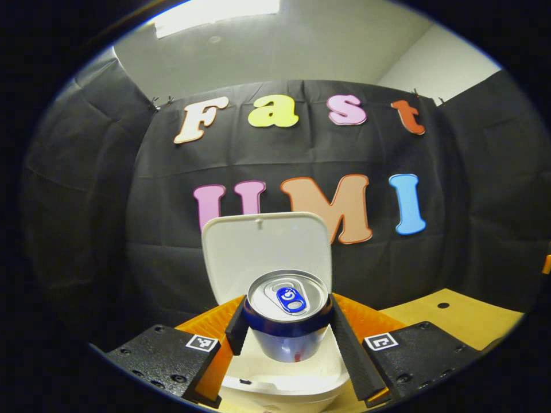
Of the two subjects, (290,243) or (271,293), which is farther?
(290,243)

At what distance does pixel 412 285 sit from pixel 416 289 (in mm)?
39

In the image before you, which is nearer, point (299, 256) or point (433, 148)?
point (299, 256)

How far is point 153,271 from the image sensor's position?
0.633 m

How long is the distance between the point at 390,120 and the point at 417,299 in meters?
0.978

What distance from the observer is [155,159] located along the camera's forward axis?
2.322 ft

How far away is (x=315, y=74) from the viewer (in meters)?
1.525

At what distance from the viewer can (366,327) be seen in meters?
0.073

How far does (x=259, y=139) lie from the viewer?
68.4 cm

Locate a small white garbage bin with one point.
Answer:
(284, 381)

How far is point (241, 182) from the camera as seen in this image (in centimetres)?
65.8

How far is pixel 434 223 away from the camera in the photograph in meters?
0.558

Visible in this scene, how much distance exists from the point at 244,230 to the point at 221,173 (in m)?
0.505

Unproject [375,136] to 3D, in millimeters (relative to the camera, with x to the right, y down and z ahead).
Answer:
(424, -347, 649)

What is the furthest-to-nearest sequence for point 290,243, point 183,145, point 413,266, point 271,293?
point 183,145 → point 413,266 → point 290,243 → point 271,293

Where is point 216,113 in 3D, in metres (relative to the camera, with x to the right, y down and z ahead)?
(-0.288, -0.496, 0.728)

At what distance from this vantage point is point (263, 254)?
233mm

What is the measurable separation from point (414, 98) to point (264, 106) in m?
0.913
